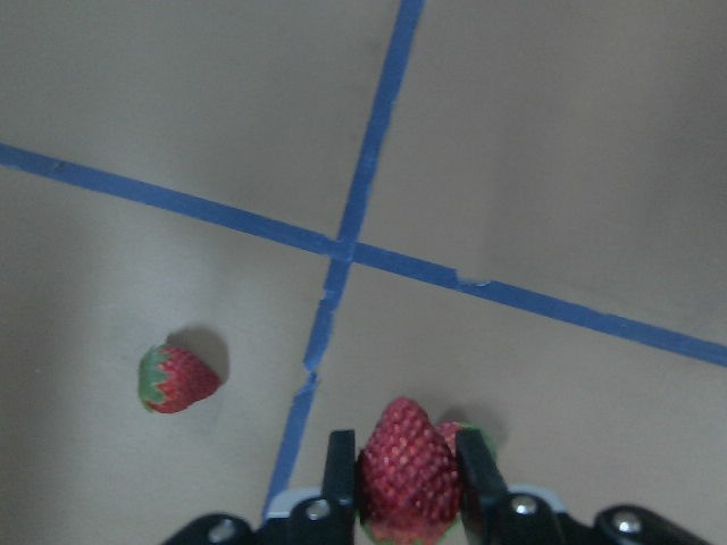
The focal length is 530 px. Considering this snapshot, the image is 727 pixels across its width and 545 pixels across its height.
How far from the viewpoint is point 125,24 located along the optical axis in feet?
0.762

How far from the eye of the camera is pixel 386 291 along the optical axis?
251 mm

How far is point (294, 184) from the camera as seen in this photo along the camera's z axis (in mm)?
243

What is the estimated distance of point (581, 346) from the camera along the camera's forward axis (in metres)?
0.253

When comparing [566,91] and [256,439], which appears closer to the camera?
[566,91]

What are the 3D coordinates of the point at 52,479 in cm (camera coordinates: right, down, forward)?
(-16.4, 10.8, 27.5)

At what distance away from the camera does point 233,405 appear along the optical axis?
10.40 inches

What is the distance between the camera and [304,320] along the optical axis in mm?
255

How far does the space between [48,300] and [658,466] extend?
0.313 m

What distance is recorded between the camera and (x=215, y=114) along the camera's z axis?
0.238m

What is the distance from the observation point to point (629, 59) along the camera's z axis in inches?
9.00

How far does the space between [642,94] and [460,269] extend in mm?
110

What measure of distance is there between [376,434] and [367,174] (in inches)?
5.13

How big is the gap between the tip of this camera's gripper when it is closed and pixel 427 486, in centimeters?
2.9

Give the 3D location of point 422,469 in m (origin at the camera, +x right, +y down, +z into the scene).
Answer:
(0.014, 0.050, 0.134)

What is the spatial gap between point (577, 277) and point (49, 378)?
0.264 meters

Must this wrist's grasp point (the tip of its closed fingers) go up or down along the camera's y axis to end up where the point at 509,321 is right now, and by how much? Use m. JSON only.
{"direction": "up", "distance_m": 0.035}

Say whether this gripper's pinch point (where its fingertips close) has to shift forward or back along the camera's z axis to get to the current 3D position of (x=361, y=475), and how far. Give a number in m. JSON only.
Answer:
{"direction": "back", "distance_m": 0.023}

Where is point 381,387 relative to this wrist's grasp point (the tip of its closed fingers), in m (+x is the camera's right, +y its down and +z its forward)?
(-0.004, -0.002, 0.100)

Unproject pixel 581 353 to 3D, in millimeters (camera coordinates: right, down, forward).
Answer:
(104, 38, 254)

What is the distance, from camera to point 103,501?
277 mm

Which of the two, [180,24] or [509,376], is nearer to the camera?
[180,24]

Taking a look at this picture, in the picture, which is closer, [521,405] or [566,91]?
[566,91]

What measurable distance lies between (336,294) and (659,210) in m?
0.153

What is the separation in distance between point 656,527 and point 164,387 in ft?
0.637
